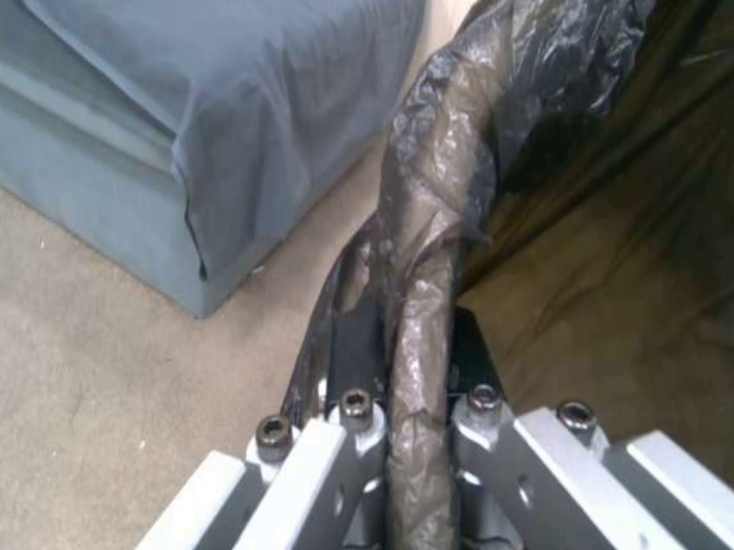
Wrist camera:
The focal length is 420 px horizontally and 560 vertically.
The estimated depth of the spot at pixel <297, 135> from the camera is 54.1 centimetres.
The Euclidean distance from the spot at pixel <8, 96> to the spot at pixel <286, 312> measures 42.4 centimetres.
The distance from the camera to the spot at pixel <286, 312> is 64.8 centimetres.
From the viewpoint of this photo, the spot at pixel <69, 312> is 56.2 centimetres away.
